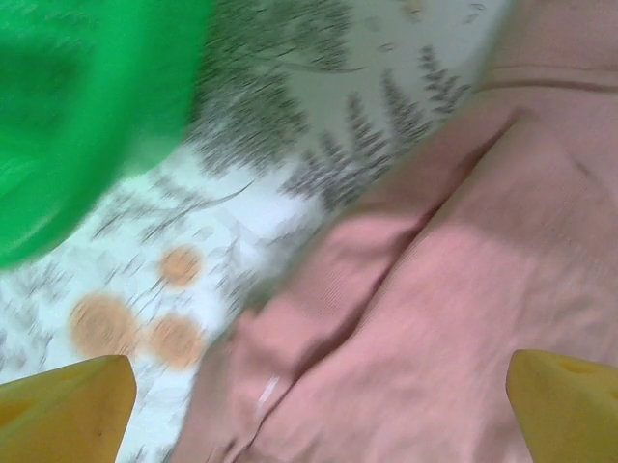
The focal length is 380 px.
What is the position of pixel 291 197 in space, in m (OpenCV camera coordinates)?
(-0.010, -0.016, 0.176)

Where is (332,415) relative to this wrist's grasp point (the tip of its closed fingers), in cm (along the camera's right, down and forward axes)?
(0.8, 5.1, 8.1)

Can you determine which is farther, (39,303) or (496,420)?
(39,303)

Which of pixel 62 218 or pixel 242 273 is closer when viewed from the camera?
pixel 62 218

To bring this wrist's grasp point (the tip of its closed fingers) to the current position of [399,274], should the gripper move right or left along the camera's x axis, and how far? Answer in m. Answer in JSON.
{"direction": "right", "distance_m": 0.034}

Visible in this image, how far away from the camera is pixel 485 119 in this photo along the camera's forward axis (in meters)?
0.154

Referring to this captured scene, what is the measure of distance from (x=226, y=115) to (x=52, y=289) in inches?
5.14

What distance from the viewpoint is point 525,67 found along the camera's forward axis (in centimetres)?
15.9

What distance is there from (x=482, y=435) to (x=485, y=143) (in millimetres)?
127

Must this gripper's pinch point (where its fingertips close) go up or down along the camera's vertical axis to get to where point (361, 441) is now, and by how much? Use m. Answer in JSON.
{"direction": "down", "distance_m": 0.061}

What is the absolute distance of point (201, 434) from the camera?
191 millimetres

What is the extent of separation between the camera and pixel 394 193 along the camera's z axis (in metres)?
0.157

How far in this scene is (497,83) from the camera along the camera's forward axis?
16.0cm

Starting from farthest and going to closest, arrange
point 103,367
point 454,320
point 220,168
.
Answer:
point 220,168
point 454,320
point 103,367

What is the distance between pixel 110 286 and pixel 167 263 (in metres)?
0.034

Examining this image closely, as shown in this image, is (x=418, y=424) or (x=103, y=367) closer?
(x=103, y=367)

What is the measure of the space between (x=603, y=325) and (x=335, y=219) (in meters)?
0.123

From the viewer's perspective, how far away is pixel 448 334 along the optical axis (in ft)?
0.521

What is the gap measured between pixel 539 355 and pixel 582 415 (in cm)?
1.6

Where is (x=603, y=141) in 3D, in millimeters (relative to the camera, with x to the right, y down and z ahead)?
(123, -38, 157)

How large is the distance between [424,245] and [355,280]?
0.031 metres

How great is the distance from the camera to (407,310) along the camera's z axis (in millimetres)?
156

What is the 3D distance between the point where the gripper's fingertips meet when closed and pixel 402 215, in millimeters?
82

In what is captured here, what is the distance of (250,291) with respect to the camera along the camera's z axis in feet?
0.598

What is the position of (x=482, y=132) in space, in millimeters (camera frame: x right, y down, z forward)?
(70, -41, 153)

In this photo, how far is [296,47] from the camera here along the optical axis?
17.1 centimetres

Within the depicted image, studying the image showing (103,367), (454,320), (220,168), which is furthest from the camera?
(220,168)
